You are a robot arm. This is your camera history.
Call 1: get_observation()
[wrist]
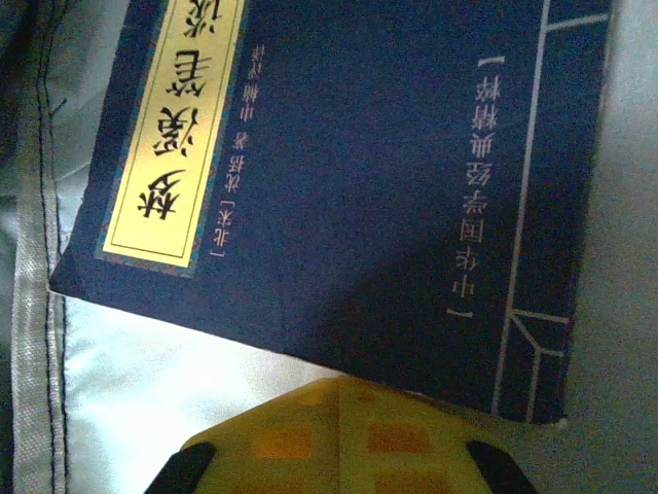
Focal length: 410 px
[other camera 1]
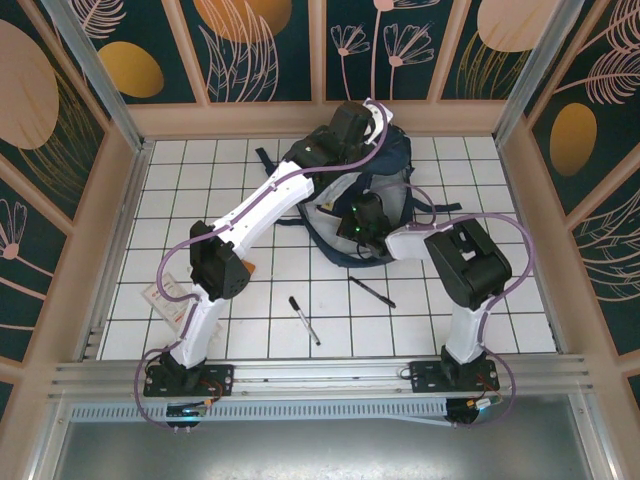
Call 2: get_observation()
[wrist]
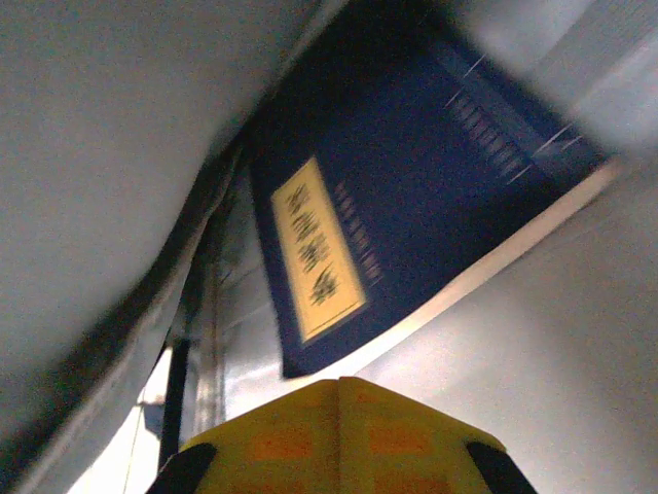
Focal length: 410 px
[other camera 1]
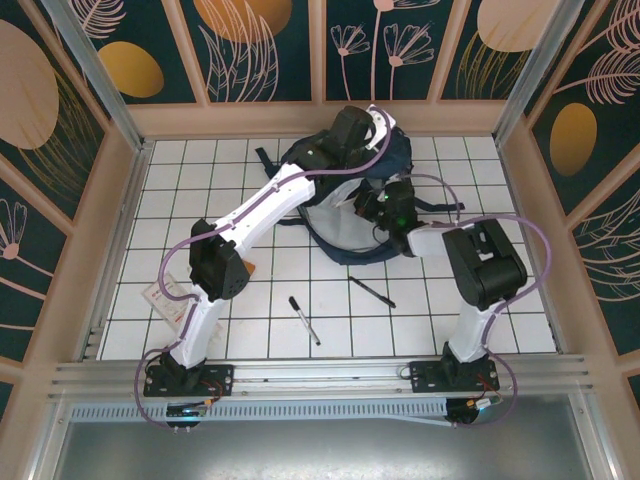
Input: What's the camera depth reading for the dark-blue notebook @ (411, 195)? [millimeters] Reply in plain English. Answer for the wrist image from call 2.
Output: Roughly 159 millimetres.
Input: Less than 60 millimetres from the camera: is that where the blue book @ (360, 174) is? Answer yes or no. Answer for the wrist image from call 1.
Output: no
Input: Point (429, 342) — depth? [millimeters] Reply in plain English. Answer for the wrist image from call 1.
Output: That's 94 millimetres.
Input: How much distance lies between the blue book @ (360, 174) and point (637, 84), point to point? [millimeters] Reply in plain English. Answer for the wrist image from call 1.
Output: Close to 64 millimetres.
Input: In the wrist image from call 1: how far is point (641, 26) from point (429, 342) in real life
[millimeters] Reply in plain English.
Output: About 82 millimetres.
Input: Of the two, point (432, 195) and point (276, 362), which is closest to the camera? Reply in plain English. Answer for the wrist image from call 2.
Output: Point (432, 195) is closer to the camera.
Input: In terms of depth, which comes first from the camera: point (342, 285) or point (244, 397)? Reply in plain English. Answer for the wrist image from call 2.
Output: Should be point (342, 285).
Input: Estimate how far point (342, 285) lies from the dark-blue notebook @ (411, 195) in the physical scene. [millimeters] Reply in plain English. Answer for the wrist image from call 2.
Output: About 46 millimetres.
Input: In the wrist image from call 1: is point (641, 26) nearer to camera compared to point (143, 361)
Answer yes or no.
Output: yes
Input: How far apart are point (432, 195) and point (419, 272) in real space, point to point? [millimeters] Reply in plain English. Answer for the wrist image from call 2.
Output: Approximately 30 millimetres.
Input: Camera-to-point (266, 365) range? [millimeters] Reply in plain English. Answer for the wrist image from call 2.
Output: Approximately 209 millimetres.
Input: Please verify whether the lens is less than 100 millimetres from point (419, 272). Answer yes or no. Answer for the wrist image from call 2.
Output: no
